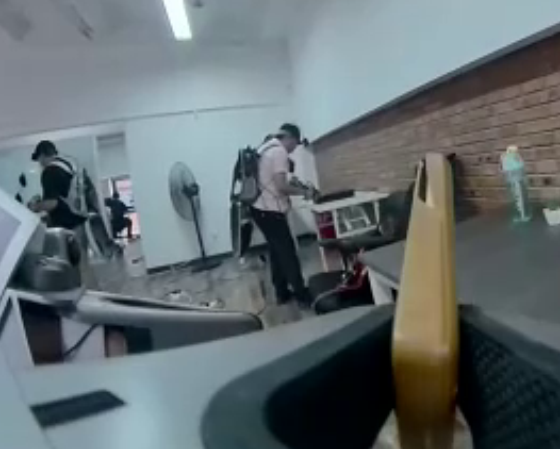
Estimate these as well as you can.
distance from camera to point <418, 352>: 3.1 inches.
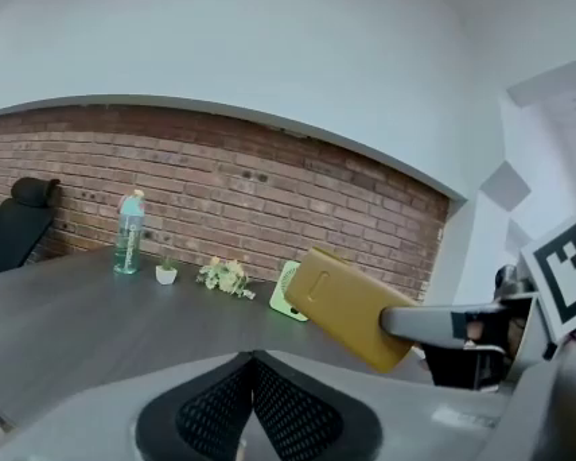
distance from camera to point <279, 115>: 30.3 inches.
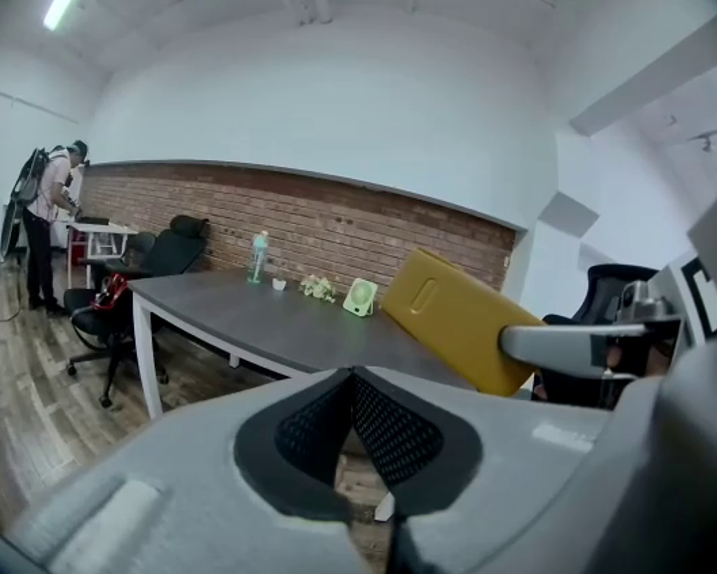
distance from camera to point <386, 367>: 22.5 inches.
